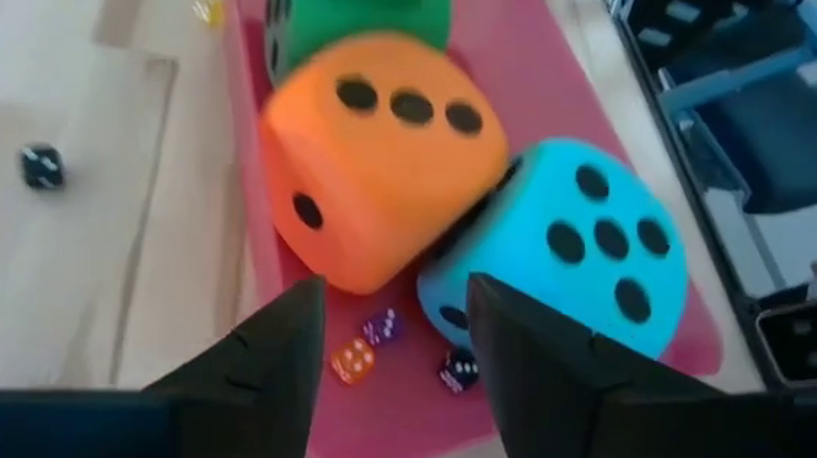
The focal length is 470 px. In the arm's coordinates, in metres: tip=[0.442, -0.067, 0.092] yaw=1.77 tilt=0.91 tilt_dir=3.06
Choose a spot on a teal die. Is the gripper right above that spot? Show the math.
Teal die: pixel (571, 250)
Spot straight below the gripper: (296, 372)
Error right in the image ≈ 0.079 m
Error up in the image ≈ 0.033 m
Image right, in the arm's axes = (cos(yaw), sin(yaw)) = (cos(1.77), sin(1.77)) = (-0.198, 0.980)
Image up, in the arm's axes = (-sin(yaw), cos(yaw)) = (-0.980, -0.198)
Move = error right × image right + error up × image up = 0.079 × (-0.198, 0.980) + 0.033 × (-0.980, -0.198) = (-0.048, 0.071) m
Goal = tip + move = (0.442, -0.067) + (-0.048, 0.071) = (0.394, 0.004) m
Distance to move = √((-0.048)² + 0.071²) = 0.086 m
Lined up (within 0.02 m)? 0.086 ≥ 0.02, so no
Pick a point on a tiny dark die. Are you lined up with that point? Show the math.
Tiny dark die: pixel (41, 165)
Spot straight below the gripper: (296, 372)
Error right in the image ≈ -0.113 m
Error up in the image ≈ 0.071 m
Image right, in the arm's axes = (cos(yaw), sin(yaw)) = (cos(1.77), sin(1.77)) = (-0.198, 0.980)
Image up, in the arm's axes = (-sin(yaw), cos(yaw)) = (-0.980, -0.198)
Move = error right × image right + error up × image up = -0.113 × (-0.198, 0.980) + 0.071 × (-0.980, -0.198) = (-0.047, -0.125) m
Goal = tip + move = (0.442, -0.067) + (-0.047, -0.125) = (0.395, -0.192) m
Distance to move = √((-0.047)² + (-0.125)²) = 0.134 m
Lined up (within 0.02 m)? 0.134 ≥ 0.02, so no
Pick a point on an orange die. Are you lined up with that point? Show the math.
Orange die: pixel (382, 161)
Spot straight below the gripper: (296, 372)
Error right in the image ≈ 0.009 m
Error up in the image ≈ 0.058 m
Image right, in the arm's axes = (cos(yaw), sin(yaw)) = (cos(1.77), sin(1.77)) = (-0.198, 0.980)
Image up, in the arm's axes = (-sin(yaw), cos(yaw)) = (-0.980, -0.198)
Move = error right × image right + error up × image up = 0.009 × (-0.198, 0.980) + 0.058 × (-0.980, -0.198) = (-0.059, -0.003) m
Goal = tip + move = (0.442, -0.067) + (-0.059, -0.003) = (0.383, -0.070) m
Distance to move = √((-0.059)² + (-0.003)²) = 0.059 m
Lined up (within 0.02 m)? 0.059 ≥ 0.02, so no
